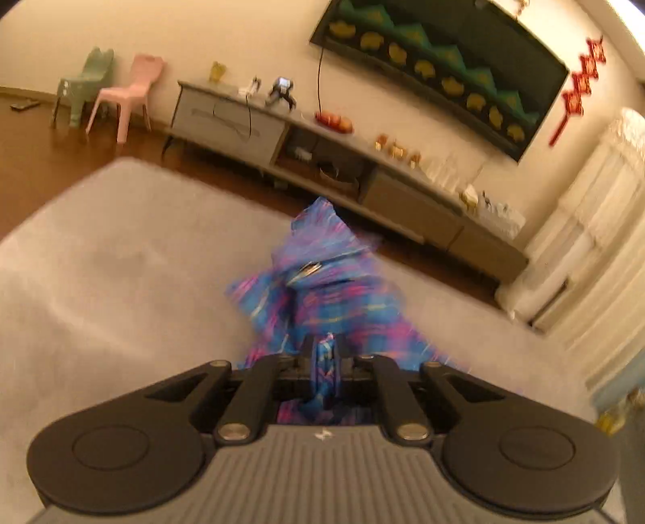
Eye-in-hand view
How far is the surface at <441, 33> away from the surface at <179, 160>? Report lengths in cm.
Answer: 150.5 cm
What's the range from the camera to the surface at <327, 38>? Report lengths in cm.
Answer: 115.7 cm
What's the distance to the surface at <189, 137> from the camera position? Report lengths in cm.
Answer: 129.6 cm
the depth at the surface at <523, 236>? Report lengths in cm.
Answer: 172.4 cm
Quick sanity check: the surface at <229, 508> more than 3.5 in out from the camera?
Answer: no
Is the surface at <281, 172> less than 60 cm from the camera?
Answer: no
